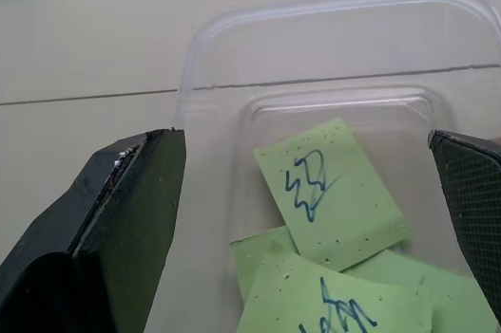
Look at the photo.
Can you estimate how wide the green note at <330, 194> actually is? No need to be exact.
5 centimeters
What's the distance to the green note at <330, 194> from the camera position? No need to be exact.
18 centimeters
